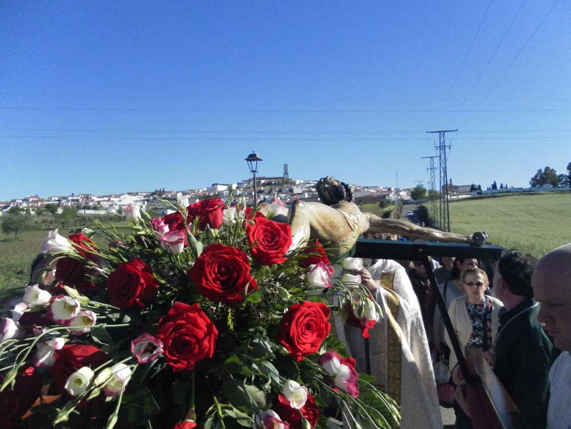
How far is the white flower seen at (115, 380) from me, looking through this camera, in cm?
94.3 cm

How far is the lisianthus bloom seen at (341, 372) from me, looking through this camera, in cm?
104.7 cm

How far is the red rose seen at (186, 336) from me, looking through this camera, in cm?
96.9 cm

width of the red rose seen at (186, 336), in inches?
3.5 in

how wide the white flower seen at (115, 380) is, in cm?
4.5 cm

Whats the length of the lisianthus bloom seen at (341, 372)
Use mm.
83 mm

